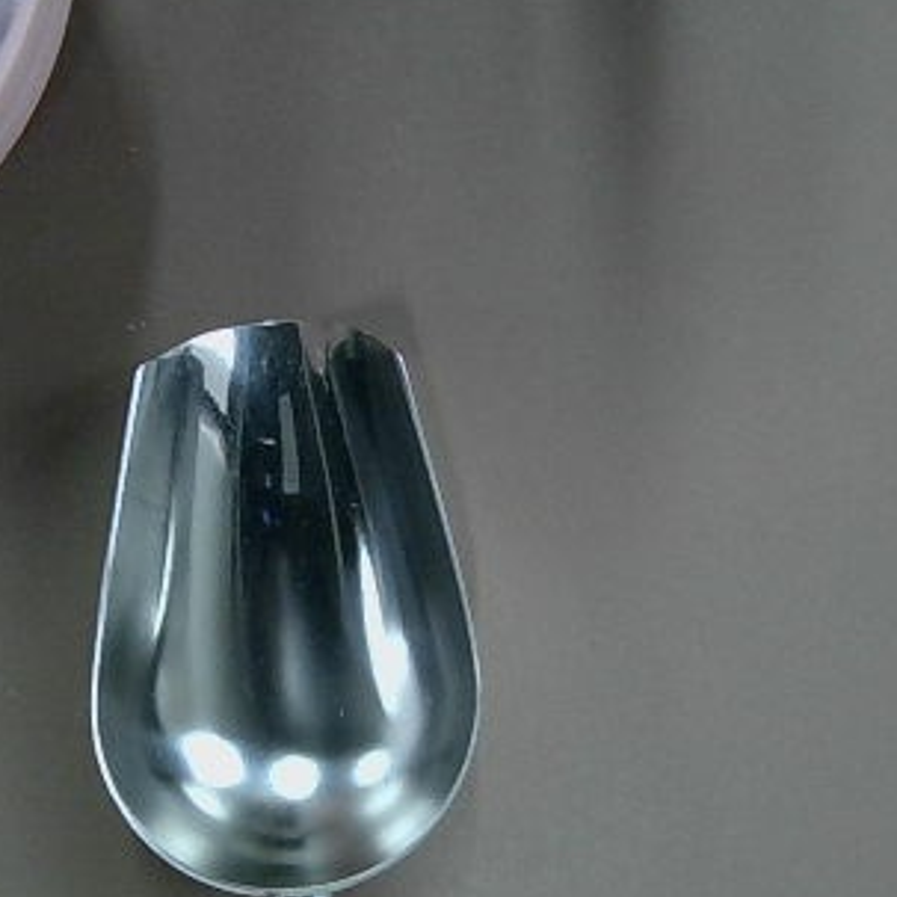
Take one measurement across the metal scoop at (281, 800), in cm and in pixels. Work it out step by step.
True span ~ 8.2 cm
Edges: (116, 800), (448, 800)
Span in pixels = 448 - 116 = 332 px
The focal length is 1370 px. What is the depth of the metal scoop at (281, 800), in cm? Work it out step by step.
Distance = focal length * true span / span in pixels = 1370 * 8.2 / 332 = 33.8 cm
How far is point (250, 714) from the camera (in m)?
0.345
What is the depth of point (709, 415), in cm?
36.7
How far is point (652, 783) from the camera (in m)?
0.378
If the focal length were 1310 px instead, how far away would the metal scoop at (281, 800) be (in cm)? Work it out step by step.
Distance = focal length * true span / span in pixels = 1310 * 8.2 / 332 = 32.4 cm
